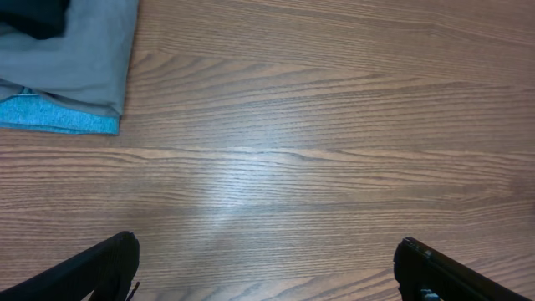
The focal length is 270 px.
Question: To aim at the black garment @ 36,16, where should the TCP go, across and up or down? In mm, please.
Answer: Adjust 196 millimeters left and 74 millimeters up.

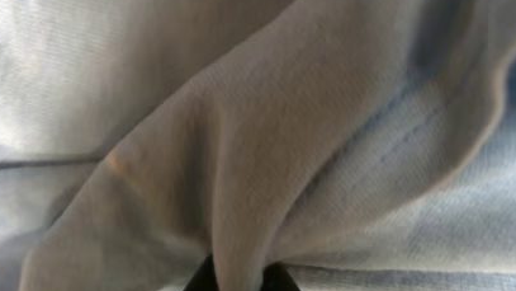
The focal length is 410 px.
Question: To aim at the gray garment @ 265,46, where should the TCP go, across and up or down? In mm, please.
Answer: Adjust 5 millimeters right and 51 millimeters up.

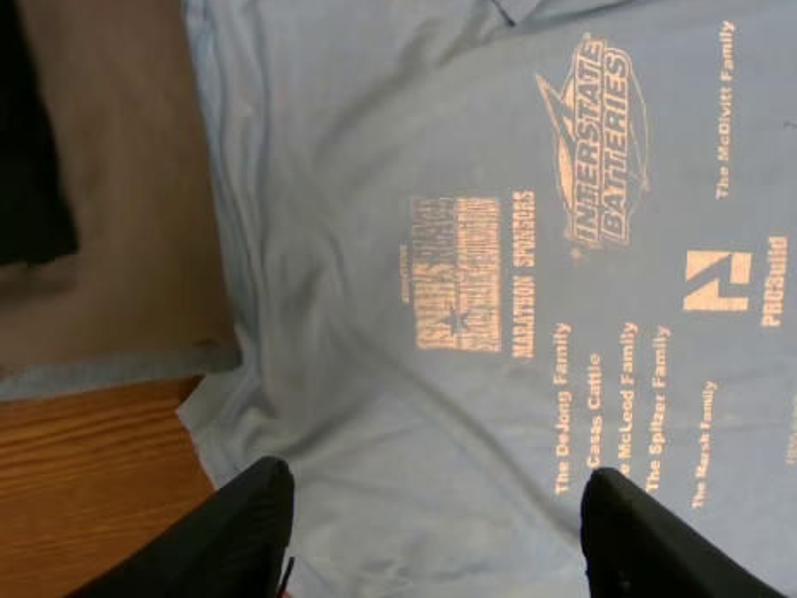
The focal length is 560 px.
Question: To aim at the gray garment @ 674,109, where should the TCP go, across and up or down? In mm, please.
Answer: Adjust 134 millimeters right and 25 millimeters up.

